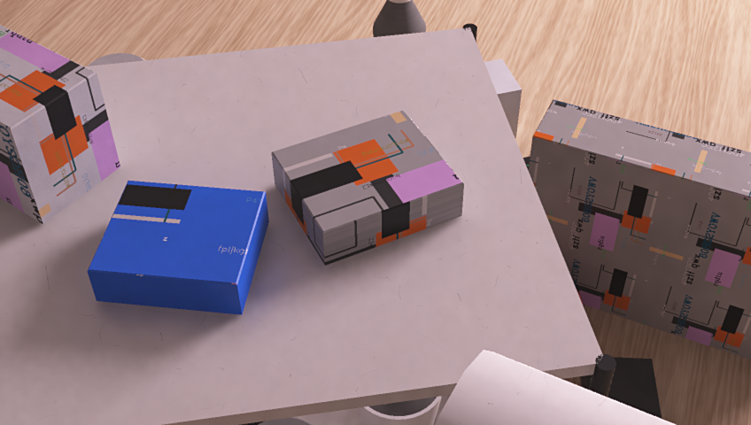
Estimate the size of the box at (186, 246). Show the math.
Physical size ≈ 8.6 cm
Endpoints: (101, 238), (258, 253)
Size in the image = √((258 - 101)² + (253 - 238)²) = 158 px
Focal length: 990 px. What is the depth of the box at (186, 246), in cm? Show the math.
Distance = focal length × physical size / size in the image = 990 × 8.6 / 158 = 53.9 cm
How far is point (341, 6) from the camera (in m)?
1.332
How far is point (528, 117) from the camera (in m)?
1.162
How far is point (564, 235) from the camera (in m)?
0.909
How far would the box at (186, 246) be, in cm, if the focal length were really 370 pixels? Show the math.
Distance = focal length × physical size / size in the image = 370 × 8.6 / 158 = 20.1 cm
